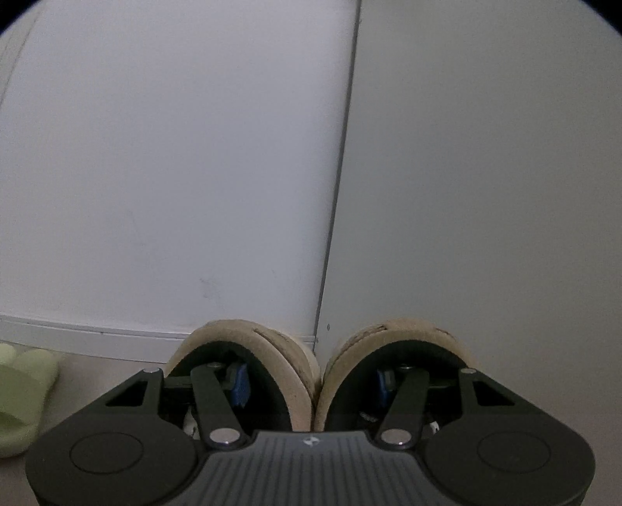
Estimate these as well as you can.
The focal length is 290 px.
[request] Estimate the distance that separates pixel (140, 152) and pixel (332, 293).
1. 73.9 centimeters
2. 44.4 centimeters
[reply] 2
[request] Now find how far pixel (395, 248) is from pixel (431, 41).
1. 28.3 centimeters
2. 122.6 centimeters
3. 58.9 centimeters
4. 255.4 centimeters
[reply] 1
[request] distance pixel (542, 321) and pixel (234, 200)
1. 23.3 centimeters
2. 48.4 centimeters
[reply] 2
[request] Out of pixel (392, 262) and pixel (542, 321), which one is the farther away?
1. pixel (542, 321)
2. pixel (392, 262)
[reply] 2
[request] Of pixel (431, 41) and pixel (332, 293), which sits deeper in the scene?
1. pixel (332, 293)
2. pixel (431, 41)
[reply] 1
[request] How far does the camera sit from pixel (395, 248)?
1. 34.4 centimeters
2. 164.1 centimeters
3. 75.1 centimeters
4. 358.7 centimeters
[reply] 1
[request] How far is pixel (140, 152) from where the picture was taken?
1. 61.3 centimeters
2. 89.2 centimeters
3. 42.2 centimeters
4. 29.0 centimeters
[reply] 3
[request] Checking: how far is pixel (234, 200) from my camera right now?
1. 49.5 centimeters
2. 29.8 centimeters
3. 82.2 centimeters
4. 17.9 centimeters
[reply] 1
